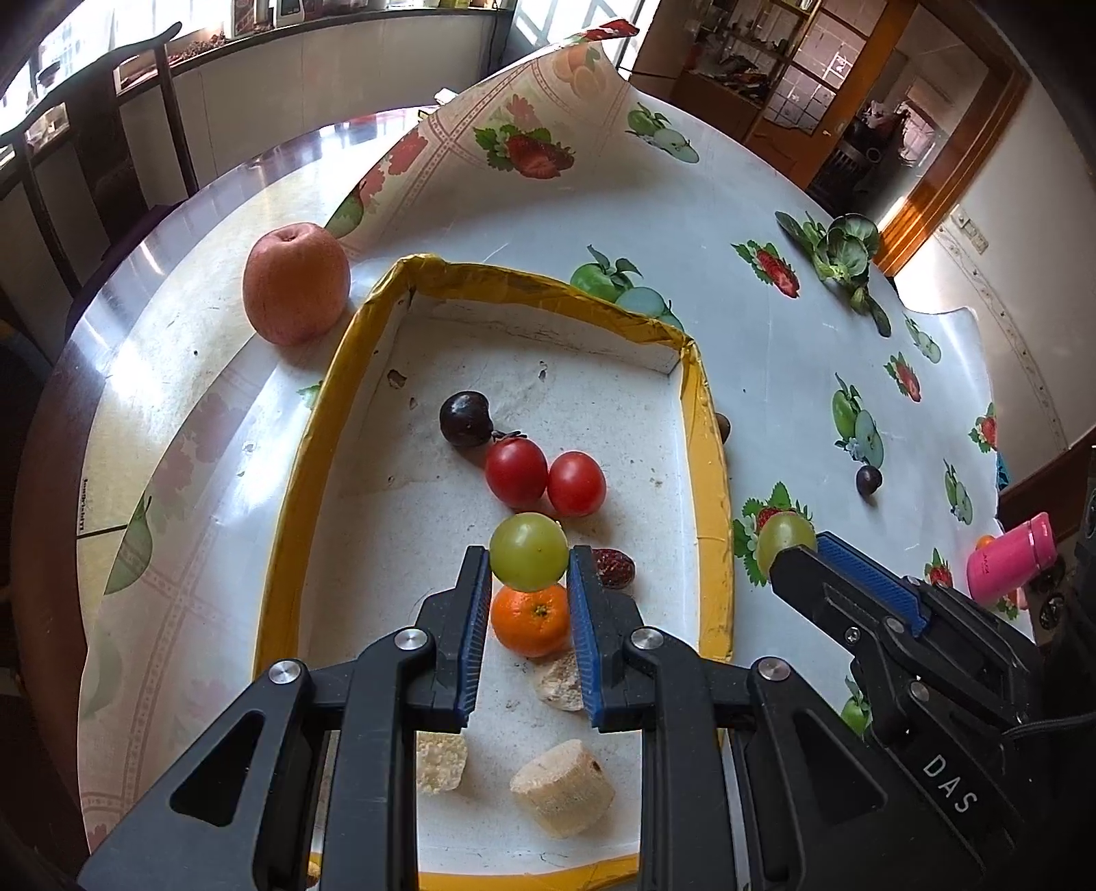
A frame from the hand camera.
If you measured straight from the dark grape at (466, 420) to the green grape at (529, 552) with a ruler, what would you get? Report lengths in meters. 0.100 meters.
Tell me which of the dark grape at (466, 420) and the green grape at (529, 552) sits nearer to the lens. The green grape.
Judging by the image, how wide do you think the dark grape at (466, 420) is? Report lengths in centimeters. 2.5 centimeters.
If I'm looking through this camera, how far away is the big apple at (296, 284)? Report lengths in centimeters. 18.9 centimeters.
